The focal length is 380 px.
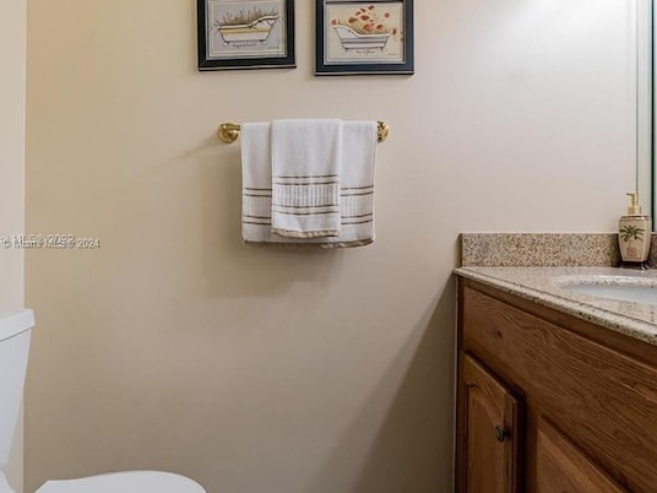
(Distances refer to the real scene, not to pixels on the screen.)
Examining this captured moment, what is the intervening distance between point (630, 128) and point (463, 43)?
0.60 metres

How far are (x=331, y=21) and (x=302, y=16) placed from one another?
0.10 metres

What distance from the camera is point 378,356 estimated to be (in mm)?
1225

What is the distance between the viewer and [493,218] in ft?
3.96

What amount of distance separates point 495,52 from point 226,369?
1.35 metres

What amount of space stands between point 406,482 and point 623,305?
963 millimetres

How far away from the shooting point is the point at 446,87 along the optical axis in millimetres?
1203

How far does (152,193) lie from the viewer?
1.25 metres

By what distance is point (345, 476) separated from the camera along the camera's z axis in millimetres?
1229

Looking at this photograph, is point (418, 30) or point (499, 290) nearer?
point (499, 290)

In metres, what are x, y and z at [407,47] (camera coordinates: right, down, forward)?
(0.25, -0.63, 1.19)

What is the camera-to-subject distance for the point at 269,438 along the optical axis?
124 cm

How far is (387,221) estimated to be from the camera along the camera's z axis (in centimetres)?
122

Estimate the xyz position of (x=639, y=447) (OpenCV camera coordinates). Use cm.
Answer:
(37, 24, 44)

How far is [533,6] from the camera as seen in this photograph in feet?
3.89

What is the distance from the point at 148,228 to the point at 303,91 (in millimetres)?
677

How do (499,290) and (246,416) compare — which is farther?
(246,416)

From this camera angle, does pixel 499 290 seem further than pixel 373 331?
No

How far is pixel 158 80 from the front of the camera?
125 centimetres

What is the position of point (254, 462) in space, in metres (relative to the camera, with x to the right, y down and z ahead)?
(-0.24, 0.71, 1.24)

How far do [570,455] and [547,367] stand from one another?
13 cm
